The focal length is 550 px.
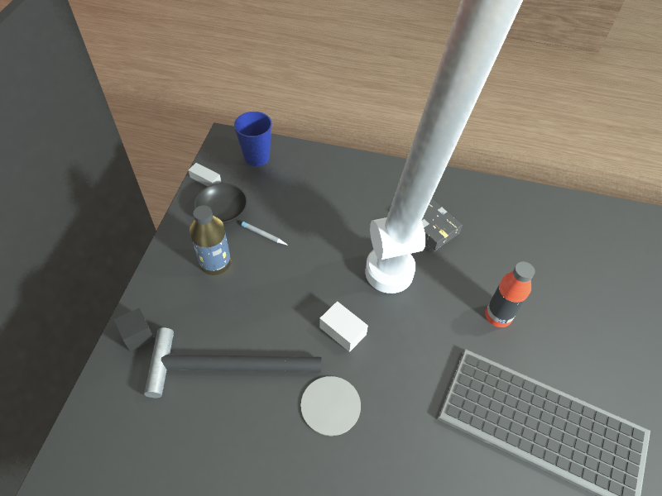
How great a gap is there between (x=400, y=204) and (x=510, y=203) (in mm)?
426

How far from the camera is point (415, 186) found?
29.03 inches

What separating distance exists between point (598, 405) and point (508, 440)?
6.87 inches

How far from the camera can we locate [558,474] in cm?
80.6

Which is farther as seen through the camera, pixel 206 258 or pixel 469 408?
pixel 206 258

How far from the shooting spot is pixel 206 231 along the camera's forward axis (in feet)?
2.993

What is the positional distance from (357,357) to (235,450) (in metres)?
0.241

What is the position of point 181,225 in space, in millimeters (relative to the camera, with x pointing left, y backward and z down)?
(291, -1067, -44)

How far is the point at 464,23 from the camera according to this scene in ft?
1.652

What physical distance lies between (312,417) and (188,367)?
0.214m

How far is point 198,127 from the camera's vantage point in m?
2.202

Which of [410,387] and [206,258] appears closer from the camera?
[410,387]

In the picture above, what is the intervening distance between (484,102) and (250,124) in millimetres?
1499

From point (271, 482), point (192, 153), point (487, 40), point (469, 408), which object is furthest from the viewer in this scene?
point (192, 153)

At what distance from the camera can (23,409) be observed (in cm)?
120.9

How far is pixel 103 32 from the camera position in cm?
255.5

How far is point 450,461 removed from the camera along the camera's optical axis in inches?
32.42

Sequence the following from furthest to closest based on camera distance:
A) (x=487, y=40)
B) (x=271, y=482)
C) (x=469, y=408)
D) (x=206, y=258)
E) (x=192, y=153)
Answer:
(x=192, y=153) → (x=206, y=258) → (x=469, y=408) → (x=271, y=482) → (x=487, y=40)

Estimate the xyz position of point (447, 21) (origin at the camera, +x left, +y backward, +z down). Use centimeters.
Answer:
(-57.0, -268.9, -111.4)

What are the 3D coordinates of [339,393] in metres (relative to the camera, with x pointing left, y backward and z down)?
(-0.014, -0.875, 0.233)

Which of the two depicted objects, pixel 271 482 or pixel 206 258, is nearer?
pixel 271 482

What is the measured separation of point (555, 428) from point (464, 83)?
0.567m

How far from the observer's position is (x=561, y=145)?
2200 mm
